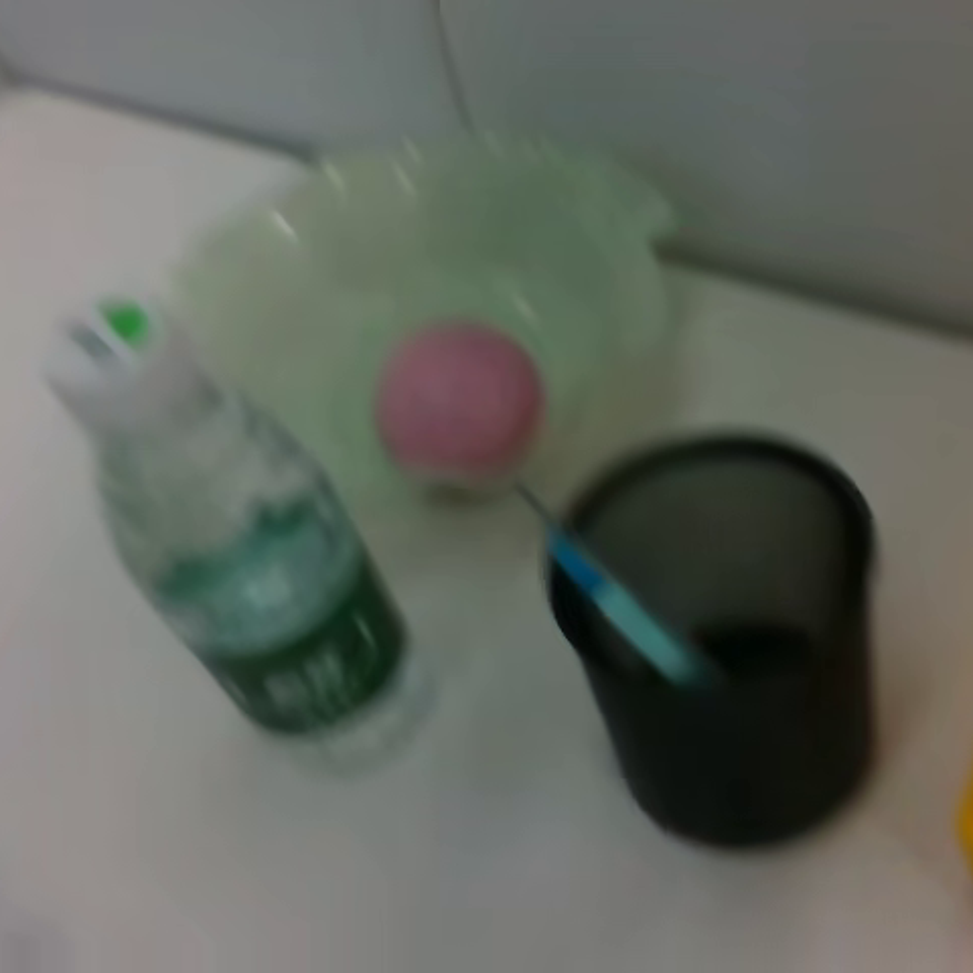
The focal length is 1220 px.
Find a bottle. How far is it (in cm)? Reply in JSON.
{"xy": [234, 536], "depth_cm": 31.6}
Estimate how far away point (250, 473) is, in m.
0.314
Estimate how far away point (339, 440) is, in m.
0.503
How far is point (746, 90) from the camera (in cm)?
45.8
